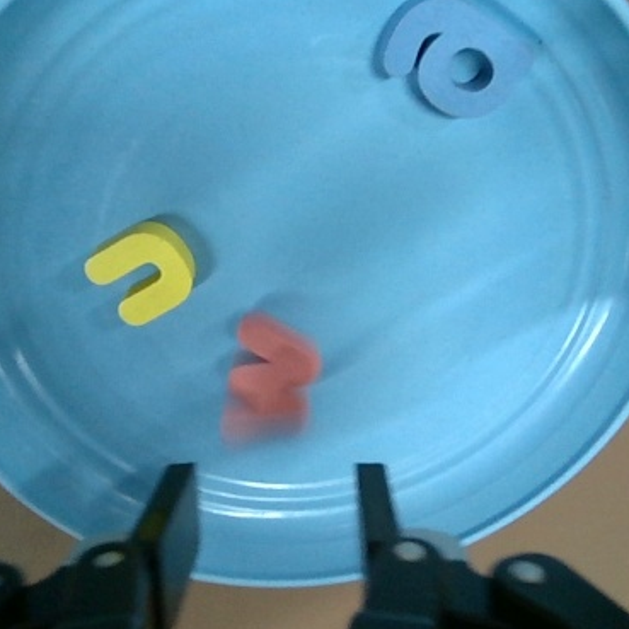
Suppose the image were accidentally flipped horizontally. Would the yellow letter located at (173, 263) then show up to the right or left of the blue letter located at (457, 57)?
right
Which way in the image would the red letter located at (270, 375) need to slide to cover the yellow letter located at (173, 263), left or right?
left
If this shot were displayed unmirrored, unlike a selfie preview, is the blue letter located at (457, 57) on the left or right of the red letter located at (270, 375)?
right
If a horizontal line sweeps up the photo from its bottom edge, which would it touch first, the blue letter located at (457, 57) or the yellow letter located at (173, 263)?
the yellow letter
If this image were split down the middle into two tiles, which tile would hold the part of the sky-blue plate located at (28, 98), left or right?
left
